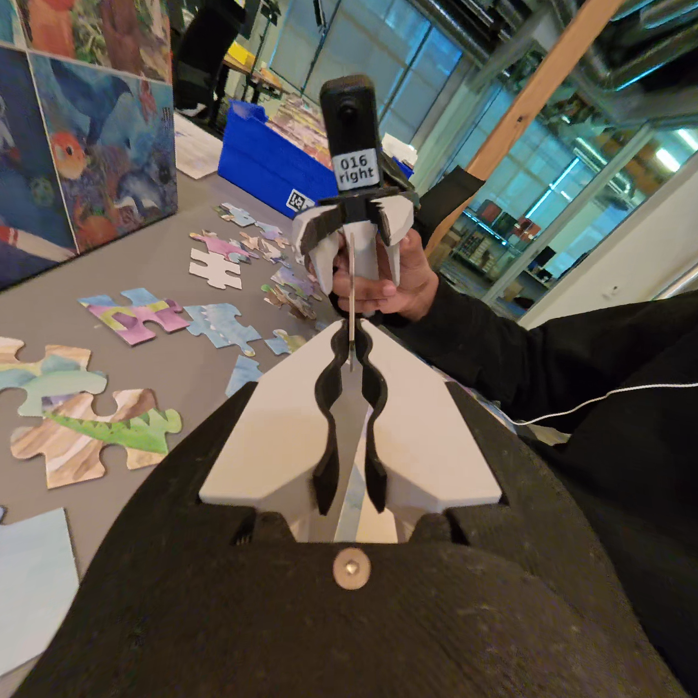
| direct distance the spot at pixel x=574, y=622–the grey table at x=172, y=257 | 33.4 centimeters |
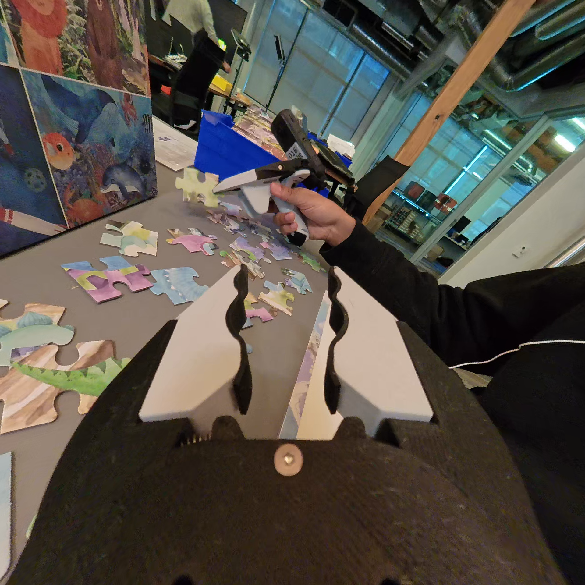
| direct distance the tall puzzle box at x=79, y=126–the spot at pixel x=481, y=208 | 541.6 centimeters |
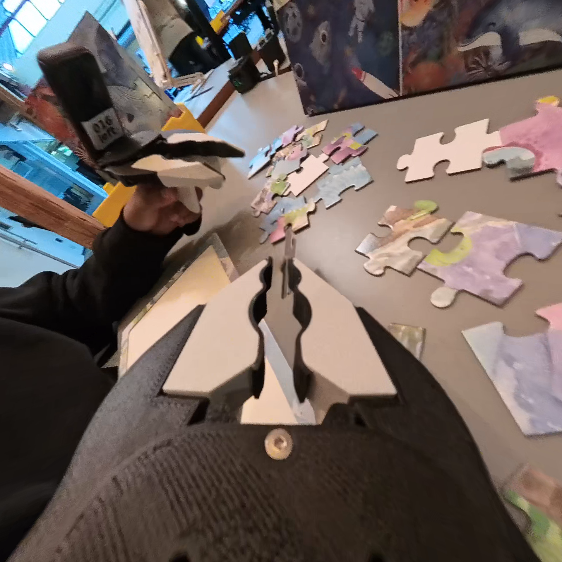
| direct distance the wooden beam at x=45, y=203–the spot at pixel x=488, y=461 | 214.0 centimeters |
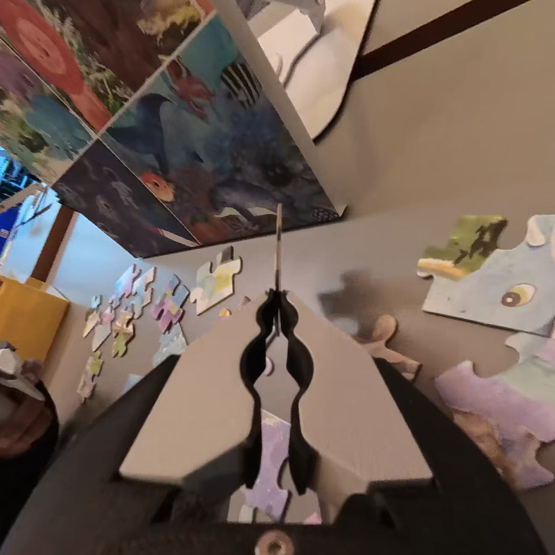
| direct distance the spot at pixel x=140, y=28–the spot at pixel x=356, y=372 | 18.3 centimeters |
